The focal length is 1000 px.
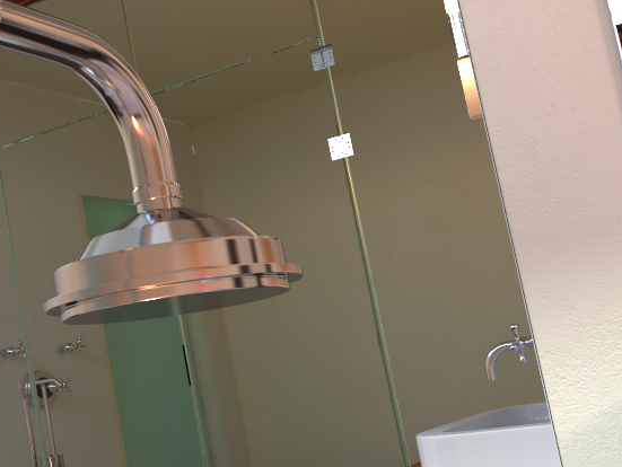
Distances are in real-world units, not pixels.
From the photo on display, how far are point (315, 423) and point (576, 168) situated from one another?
1562 mm

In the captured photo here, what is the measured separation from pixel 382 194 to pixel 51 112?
1.32 m

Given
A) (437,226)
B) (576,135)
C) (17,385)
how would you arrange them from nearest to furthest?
(576,135) < (437,226) < (17,385)

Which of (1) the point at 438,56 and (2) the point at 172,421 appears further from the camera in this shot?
(2) the point at 172,421

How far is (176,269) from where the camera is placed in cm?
25

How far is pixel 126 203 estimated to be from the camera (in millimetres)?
3351

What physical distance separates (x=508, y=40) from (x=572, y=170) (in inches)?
9.7

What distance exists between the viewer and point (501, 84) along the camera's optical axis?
5.60ft

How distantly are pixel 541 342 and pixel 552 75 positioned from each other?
431mm

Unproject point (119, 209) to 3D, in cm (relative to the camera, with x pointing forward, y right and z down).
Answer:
(337, -65, -8)

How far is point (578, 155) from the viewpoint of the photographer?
1.64m

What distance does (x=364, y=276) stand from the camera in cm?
294

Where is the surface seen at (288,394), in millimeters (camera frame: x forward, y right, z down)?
(3036, -69, 491)

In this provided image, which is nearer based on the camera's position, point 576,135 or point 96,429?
point 576,135

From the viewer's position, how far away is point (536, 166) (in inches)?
65.7

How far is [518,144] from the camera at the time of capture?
1.69 metres

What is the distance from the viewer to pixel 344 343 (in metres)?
2.96

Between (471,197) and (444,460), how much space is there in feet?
3.52

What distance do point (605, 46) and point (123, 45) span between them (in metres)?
2.11

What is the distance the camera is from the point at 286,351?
3044 mm

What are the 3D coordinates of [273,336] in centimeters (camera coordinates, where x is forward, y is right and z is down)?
(307, -11, 32)

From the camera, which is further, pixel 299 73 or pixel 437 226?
pixel 299 73

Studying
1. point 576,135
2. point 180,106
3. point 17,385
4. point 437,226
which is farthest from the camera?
point 17,385
